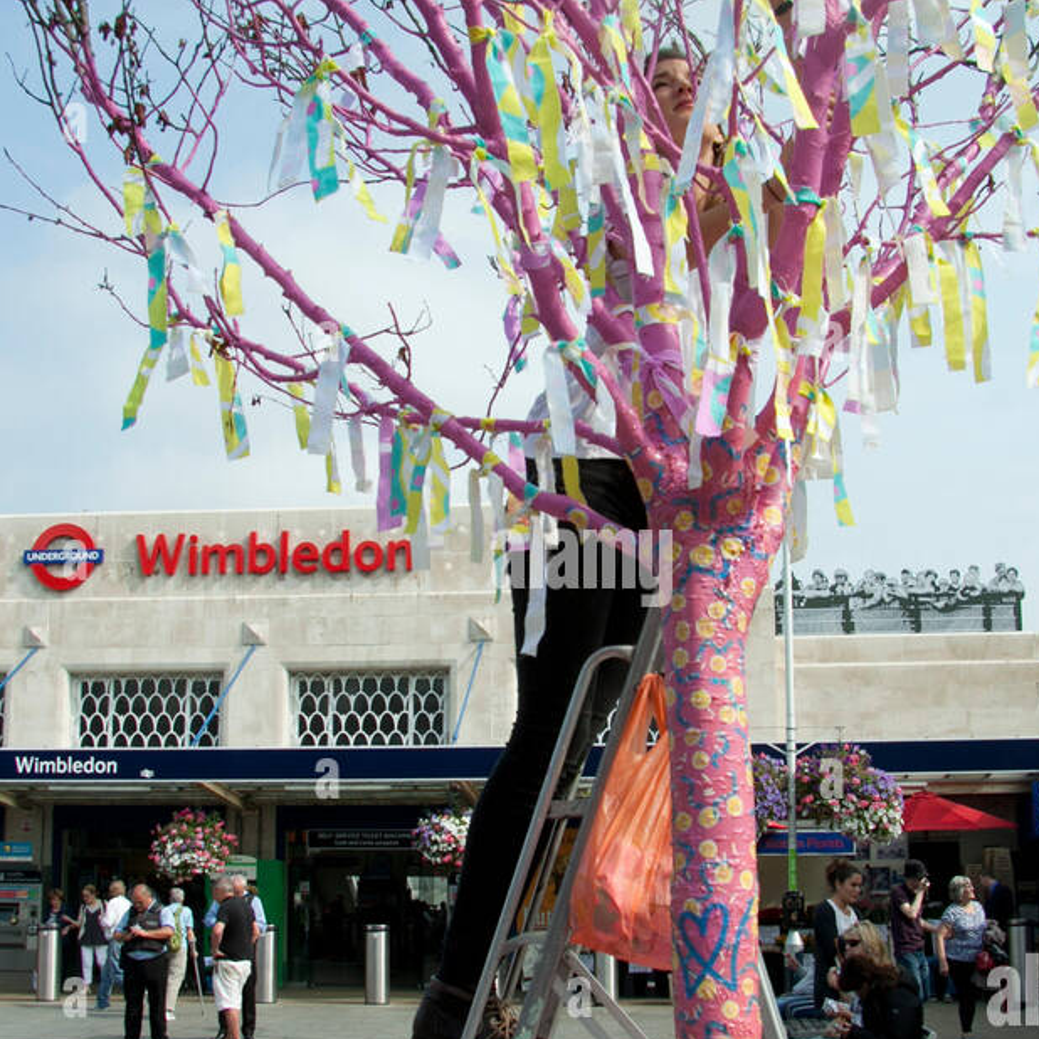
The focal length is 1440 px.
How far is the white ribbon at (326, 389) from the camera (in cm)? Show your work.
Endpoints: (340, 333), (316, 455)
Real size ≈ 24.9 cm
Apparent size = √((340 - 316)² + (455 - 333)²) = 124 px
Depth = focal length × real size / apparent size = 1440 × 24.9 / 124 = 289.2 cm
